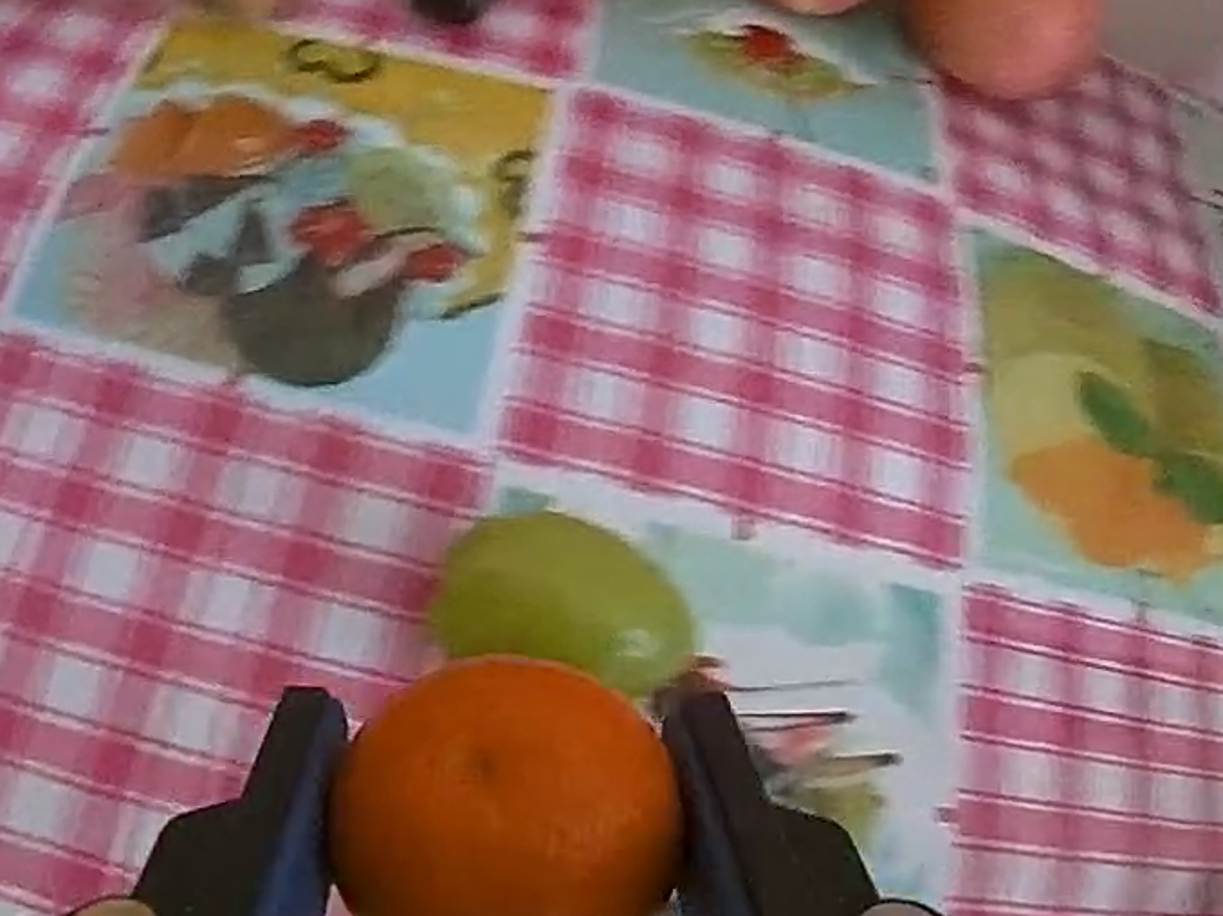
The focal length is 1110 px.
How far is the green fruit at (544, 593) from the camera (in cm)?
22.3
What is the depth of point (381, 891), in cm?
9.7
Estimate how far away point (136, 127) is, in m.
0.274
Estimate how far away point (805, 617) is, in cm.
24.7
